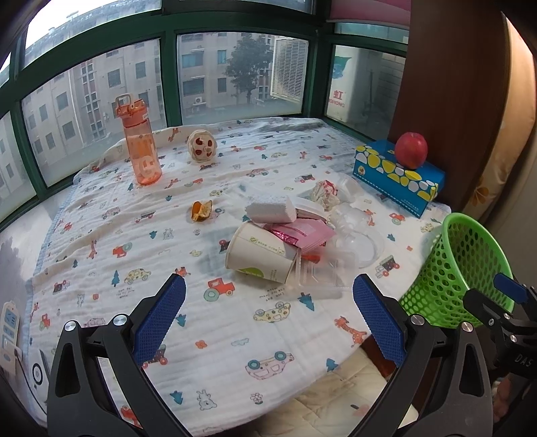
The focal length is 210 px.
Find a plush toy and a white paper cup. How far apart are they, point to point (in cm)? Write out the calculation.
Plush toy: at (202, 143), depth: about 49.6 cm
White paper cup: at (256, 252), depth: about 26.0 cm
Gap in the image plane: about 28.6 cm
Depth gap = 49.6 - 26.0 = 23.6 cm
Total distance = sqrt(gap in the image plane^2 + depth gap^2) = sqrt(28.6^2 + 23.6^2) = 37.1 cm
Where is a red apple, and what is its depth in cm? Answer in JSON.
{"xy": [411, 146], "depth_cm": 35.5}
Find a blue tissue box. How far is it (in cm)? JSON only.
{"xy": [412, 188], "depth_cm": 37.2}
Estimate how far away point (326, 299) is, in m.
0.262
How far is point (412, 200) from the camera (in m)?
0.389
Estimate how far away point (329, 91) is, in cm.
82.1
